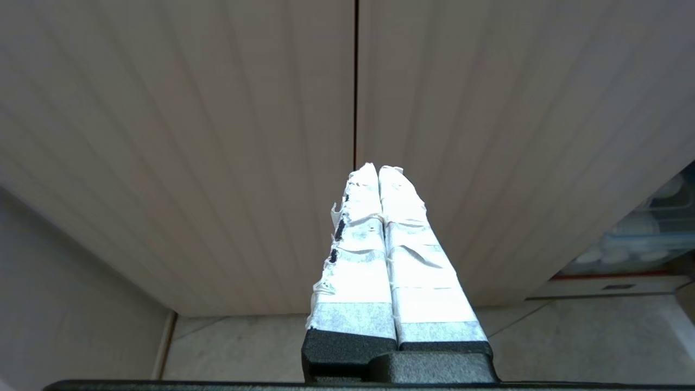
Question: Is the separation between pixel (x=229, y=227) and the camera under 40 cm? Answer yes or no.
Answer: no

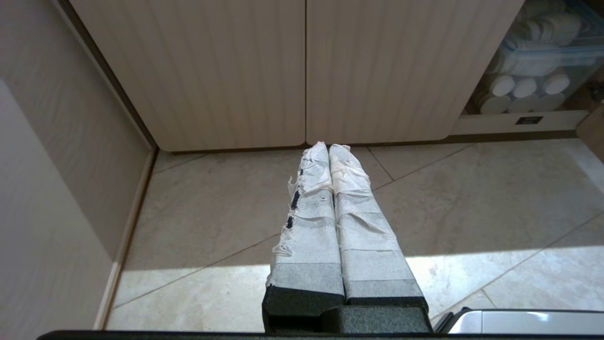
Question: Is the separation between the pale tiled floor at pixel (x=472, y=199) and the camera under 200 cm? Answer yes or no.
Answer: yes

